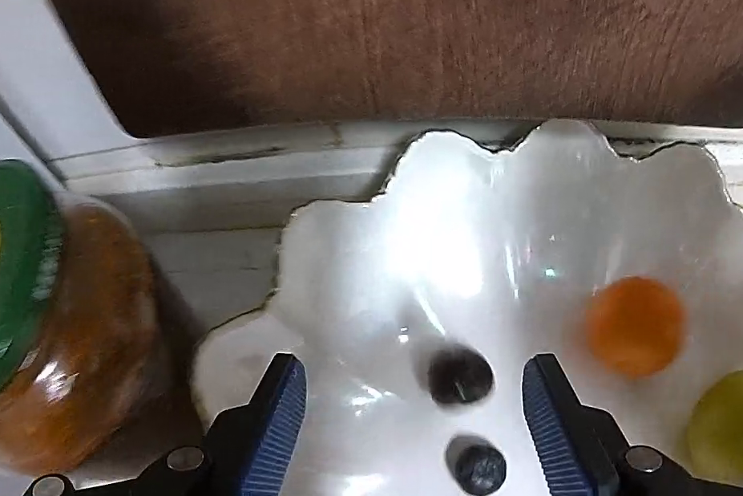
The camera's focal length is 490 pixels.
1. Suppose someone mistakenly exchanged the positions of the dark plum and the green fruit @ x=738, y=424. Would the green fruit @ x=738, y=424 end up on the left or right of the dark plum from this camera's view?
left
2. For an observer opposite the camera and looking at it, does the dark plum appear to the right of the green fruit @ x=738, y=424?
yes
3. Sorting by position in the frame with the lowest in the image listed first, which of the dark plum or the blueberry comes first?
the blueberry
